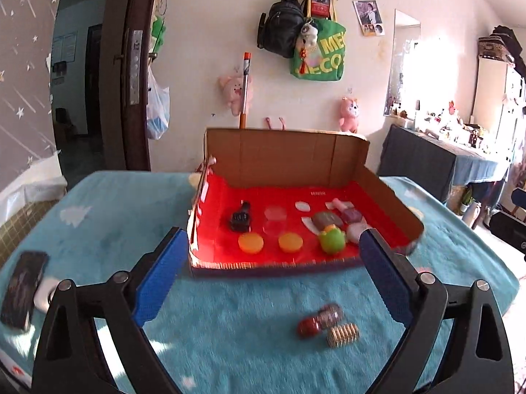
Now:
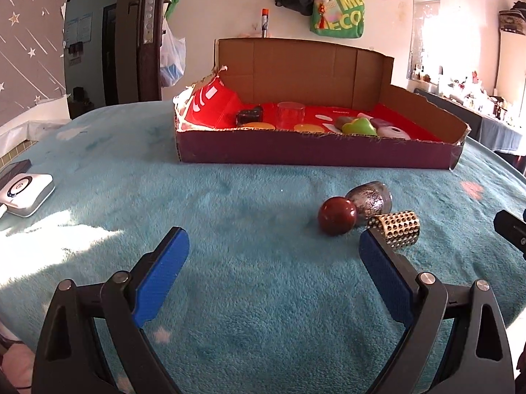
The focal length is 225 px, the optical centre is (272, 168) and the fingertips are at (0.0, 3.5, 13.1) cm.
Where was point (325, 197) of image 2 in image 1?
[302, 308]
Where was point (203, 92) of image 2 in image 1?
[199, 198]
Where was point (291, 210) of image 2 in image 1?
[280, 321]
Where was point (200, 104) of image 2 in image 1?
[199, 214]
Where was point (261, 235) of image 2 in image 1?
[263, 341]
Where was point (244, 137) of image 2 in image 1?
[243, 270]
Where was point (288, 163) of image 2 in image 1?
[275, 276]
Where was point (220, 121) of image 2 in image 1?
[217, 228]
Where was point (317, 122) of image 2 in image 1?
[298, 223]
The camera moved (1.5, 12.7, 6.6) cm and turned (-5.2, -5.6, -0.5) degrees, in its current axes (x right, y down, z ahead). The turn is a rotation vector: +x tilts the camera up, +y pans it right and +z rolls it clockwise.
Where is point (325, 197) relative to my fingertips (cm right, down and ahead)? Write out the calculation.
Match in image 1: (302, 308)
Lens distortion: too large to triangulate
Depth by eye ≈ 18.1 cm
Right of the camera ≈ 4.4 cm
Down from the camera ≈ 2.4 cm
From the fingertips = (right, down, depth) − fingertips = (4.4, 2.4, 18.1) − (0.0, 3.5, 13.1) = (4.4, -1.1, 5.0) cm
Between the fingers? no
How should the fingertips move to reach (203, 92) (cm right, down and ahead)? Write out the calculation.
Match in image 1: (199, 198)
Lens distortion: too large to triangulate
Depth by eye ≈ 29.9 cm
Right of the camera ≈ -9.8 cm
Down from the camera ≈ -10.9 cm
From the fingertips = (right, down, depth) − fingertips = (-9.8, -10.9, 29.9) − (0.0, 3.5, 13.1) = (-9.8, -14.4, 16.8) cm
Between the fingers? no
